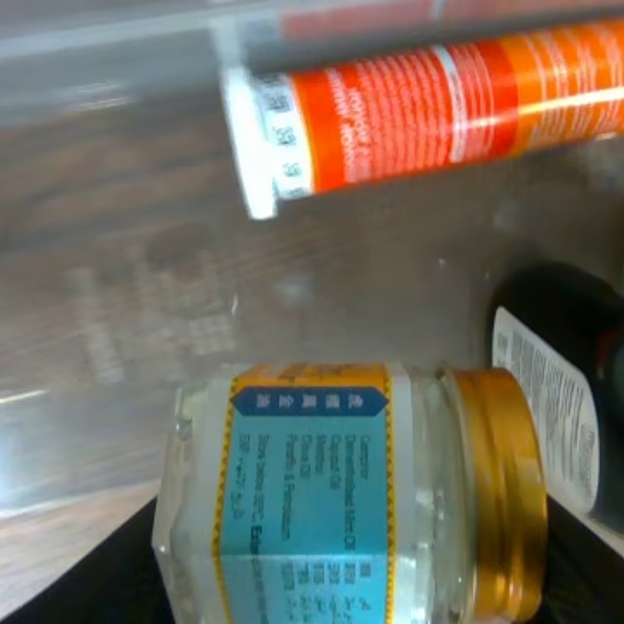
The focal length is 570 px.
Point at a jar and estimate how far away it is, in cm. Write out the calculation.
Pixel: (352, 512)
Edge pixels: (162, 494), (545, 494)
Size in pixels = 545 - 162 = 383 px
Physical size ≈ 4.9 cm
Distance = focal length * physical size / size in pixels = 570 * 4.9 / 383 = 7.3 cm
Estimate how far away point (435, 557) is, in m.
0.070
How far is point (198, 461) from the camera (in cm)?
7.2
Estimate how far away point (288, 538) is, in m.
0.066
